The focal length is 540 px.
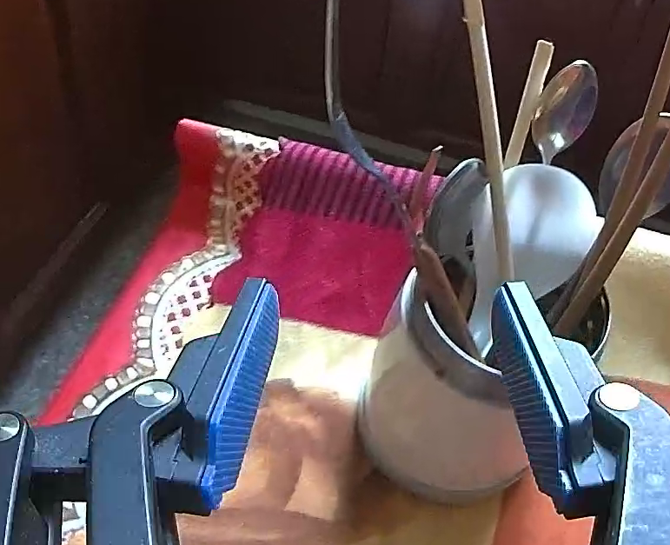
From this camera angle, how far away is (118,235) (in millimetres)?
968

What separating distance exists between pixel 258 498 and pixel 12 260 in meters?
0.63

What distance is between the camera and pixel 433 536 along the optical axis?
25.8 centimetres

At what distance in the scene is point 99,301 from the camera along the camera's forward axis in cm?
88.2

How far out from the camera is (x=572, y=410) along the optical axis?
0.08 meters

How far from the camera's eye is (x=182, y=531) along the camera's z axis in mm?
253

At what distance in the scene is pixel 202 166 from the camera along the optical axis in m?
0.38

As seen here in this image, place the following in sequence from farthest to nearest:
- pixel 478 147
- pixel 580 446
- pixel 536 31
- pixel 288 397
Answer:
pixel 478 147
pixel 536 31
pixel 288 397
pixel 580 446

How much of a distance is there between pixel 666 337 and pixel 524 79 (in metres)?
0.75

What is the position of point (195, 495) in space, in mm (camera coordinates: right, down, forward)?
(-22, 35, 76)

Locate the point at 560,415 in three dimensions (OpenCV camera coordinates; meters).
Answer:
(0.035, 0.024, 0.079)

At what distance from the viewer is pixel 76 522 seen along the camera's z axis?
0.25 meters

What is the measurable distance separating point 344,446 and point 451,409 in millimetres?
106

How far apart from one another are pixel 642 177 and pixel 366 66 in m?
0.93

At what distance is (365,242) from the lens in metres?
0.34

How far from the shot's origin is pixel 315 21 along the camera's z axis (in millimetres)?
980

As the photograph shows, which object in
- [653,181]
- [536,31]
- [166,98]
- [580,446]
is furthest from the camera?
[166,98]

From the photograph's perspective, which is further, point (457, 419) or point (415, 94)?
point (415, 94)

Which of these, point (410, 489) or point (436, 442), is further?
point (410, 489)

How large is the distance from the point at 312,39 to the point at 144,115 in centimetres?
37.4

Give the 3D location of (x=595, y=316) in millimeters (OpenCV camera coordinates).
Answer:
(108, 22, 206)

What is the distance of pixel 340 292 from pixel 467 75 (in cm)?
78.2

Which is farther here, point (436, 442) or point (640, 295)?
point (640, 295)
